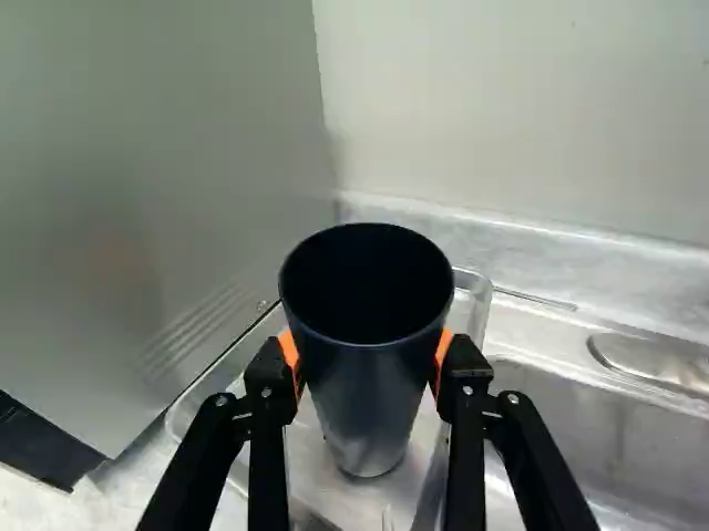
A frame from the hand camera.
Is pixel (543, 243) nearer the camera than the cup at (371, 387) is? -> no
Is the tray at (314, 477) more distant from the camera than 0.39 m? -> no
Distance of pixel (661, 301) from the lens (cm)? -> It's roughly 30.6 cm from the lens.
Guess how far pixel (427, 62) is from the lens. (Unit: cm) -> I'd estimate 30.2 cm.
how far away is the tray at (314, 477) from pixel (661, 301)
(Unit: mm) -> Estimated: 428 mm.
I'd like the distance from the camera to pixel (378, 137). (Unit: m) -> Maybe 0.375 m.
